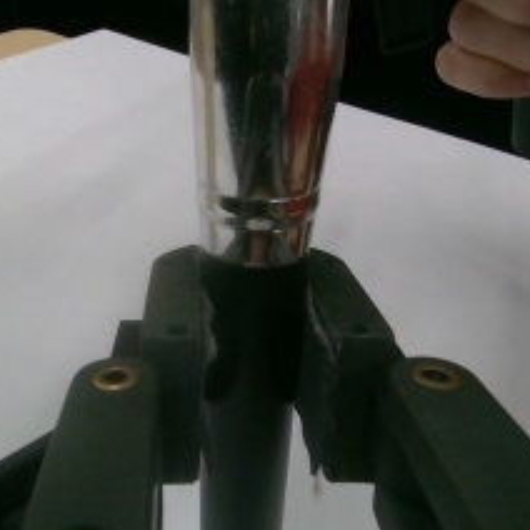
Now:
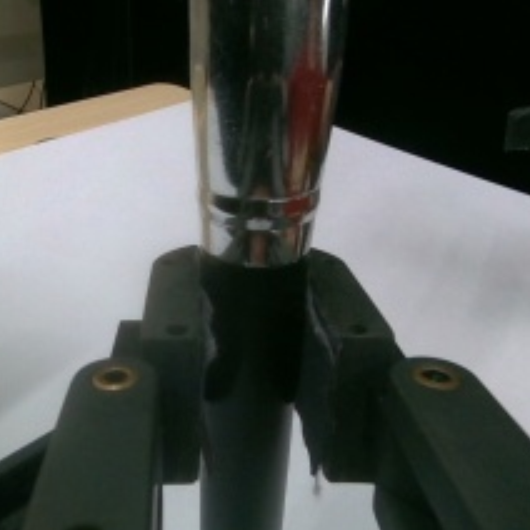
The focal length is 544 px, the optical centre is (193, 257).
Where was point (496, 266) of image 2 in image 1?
[377, 202]
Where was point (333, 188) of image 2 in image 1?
hidden
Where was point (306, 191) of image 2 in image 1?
on the gripper
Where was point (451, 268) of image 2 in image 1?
[329, 209]
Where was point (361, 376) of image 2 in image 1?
on the gripper
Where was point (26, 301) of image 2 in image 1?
out of view
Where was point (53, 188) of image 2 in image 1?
out of view
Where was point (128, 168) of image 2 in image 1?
out of view
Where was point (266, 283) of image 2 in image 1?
on the gripper
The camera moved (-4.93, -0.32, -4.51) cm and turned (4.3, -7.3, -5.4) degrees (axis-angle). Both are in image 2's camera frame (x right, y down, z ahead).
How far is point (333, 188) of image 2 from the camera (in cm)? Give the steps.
In image 1: hidden, so can't triangulate
Depth: about 46.1 cm
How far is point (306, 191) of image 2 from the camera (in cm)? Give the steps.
In image 1: it moves with the camera, so can't triangulate
Depth: about 6.8 cm
